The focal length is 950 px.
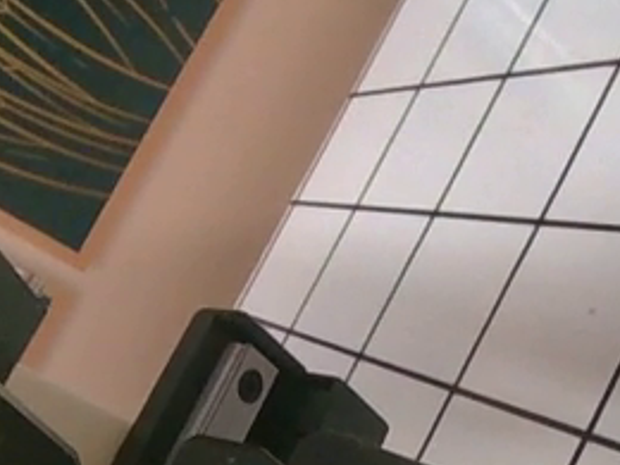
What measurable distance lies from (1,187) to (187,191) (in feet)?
0.49

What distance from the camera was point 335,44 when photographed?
870mm

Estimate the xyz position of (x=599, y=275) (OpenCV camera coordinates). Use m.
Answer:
(0.138, 0.020, 0.443)

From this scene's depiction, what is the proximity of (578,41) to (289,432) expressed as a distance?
45.1 cm

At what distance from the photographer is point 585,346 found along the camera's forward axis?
42.6 cm

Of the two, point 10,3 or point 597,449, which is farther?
point 10,3

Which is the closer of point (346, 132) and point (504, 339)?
point (504, 339)

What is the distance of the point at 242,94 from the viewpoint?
834 millimetres

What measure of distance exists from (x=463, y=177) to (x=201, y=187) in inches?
11.76

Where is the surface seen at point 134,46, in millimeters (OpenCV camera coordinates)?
(-140, -147, 797)

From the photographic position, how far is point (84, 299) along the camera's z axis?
0.78 metres

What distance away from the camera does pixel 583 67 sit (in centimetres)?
54.6

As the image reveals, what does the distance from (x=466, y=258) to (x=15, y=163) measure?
0.39 metres

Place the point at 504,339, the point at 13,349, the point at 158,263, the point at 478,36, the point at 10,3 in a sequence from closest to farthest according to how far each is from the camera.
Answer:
the point at 13,349
the point at 504,339
the point at 478,36
the point at 10,3
the point at 158,263

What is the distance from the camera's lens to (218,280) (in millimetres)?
826

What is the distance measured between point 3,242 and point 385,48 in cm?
33.9

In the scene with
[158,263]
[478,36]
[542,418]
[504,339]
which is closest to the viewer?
[542,418]

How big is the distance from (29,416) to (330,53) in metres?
0.78

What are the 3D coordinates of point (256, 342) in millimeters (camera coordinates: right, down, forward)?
(-9, 19, 166)

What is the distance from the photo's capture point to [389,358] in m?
0.55

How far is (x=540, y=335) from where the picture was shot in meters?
0.45

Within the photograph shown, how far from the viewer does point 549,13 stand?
60.7 centimetres

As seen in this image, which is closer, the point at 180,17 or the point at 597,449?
the point at 597,449
